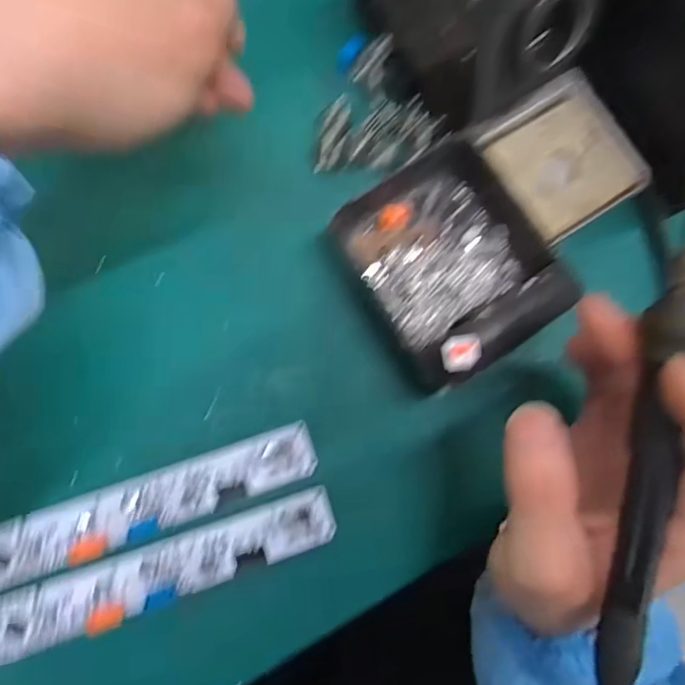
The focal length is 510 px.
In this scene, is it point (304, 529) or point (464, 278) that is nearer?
point (304, 529)

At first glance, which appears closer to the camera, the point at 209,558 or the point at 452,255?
the point at 209,558

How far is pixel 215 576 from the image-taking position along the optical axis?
215mm

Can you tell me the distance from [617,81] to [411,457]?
0.764ft

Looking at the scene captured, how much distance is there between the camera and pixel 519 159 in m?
0.252

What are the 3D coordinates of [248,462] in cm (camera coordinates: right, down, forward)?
(-4.1, 5.2, 22.2)

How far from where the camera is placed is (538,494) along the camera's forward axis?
0.173 metres

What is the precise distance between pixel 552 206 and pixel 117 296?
0.211m

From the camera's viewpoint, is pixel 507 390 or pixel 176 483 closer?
pixel 176 483

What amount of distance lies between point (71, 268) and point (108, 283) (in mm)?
17

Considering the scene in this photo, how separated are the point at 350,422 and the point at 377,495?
3.7 centimetres

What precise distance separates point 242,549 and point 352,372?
0.297 feet

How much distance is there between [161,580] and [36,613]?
0.051m

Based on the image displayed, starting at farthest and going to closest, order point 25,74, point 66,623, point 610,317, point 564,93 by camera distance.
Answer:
1. point 564,93
2. point 66,623
3. point 610,317
4. point 25,74

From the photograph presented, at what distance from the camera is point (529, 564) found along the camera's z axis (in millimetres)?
177

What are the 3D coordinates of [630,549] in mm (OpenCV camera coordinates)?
(94, 68, 167)

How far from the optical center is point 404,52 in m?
0.255

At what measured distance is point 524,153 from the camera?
0.829 ft

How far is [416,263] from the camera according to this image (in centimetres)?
24.7

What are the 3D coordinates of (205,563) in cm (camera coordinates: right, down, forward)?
(-5.8, 9.3, 21.5)

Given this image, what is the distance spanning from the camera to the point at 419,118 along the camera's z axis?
0.249m

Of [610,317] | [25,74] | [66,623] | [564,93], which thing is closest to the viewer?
[25,74]

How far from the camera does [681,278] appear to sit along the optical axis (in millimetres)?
159
